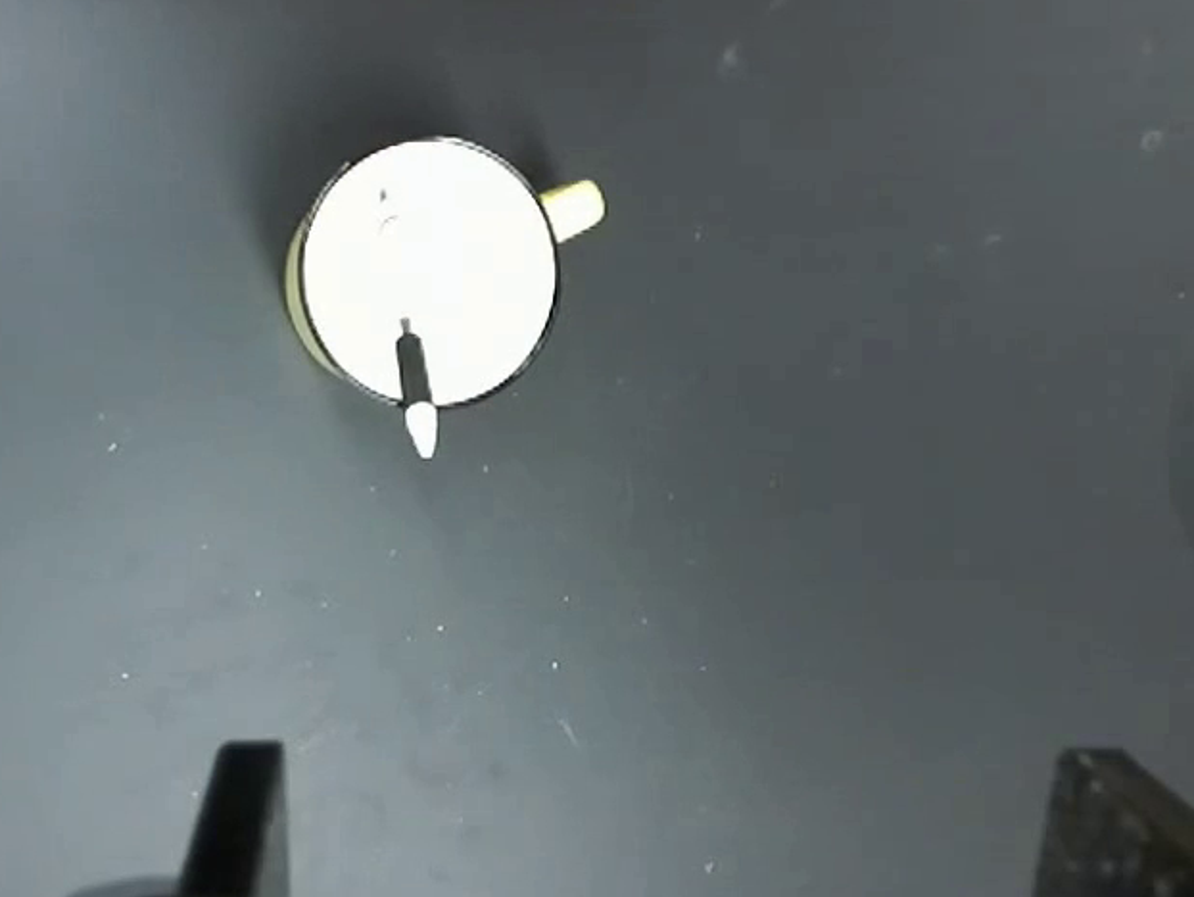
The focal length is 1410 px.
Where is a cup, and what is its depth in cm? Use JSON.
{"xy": [465, 252], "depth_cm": 50.3}
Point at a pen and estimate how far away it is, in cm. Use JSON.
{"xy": [413, 375], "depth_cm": 50.0}
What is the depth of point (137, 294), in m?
0.57
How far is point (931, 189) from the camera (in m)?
0.63
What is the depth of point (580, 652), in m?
0.64
